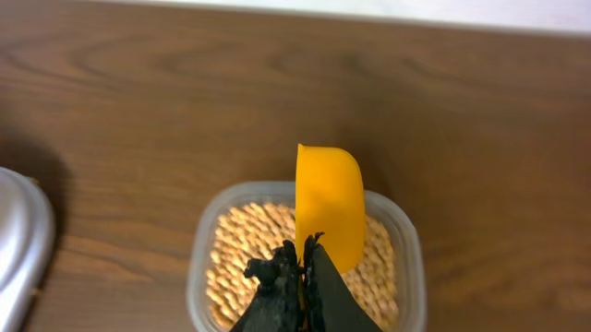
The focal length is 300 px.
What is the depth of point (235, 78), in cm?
35.9
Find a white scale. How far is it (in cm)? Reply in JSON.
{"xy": [25, 208], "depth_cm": 25.4}
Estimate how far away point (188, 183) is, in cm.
30.3
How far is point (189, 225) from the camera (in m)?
0.287
